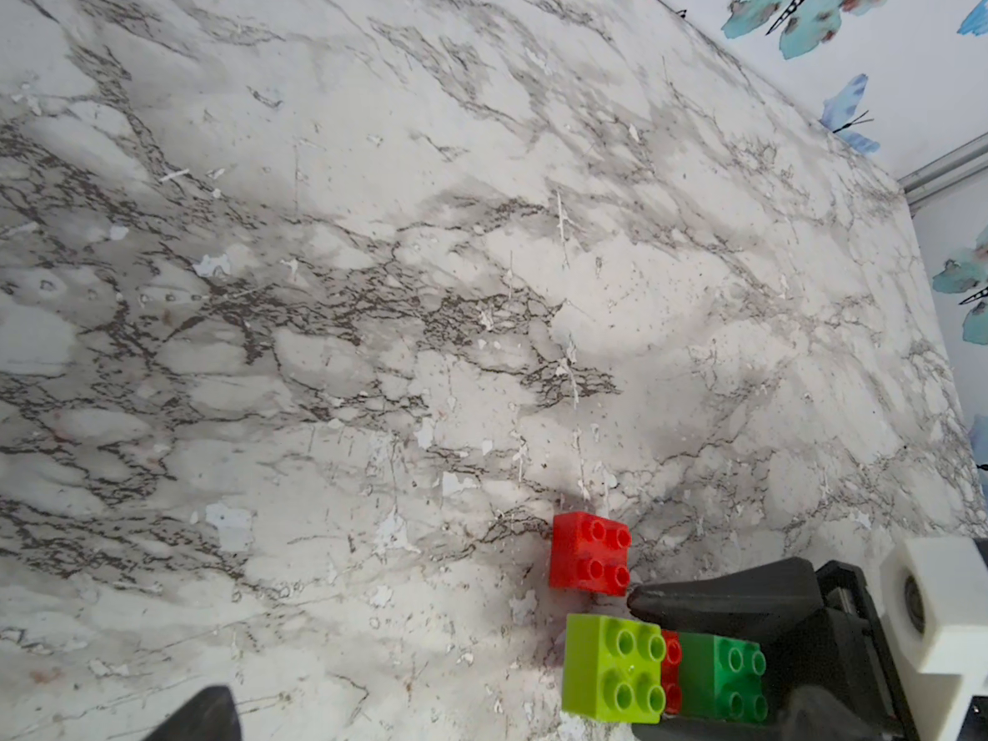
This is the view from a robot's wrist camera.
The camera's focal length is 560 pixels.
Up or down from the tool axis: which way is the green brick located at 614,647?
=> Down.
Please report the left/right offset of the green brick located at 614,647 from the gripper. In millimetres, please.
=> Right: 35 millimetres.
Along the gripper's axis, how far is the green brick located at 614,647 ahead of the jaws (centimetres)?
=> 6.7 centimetres.
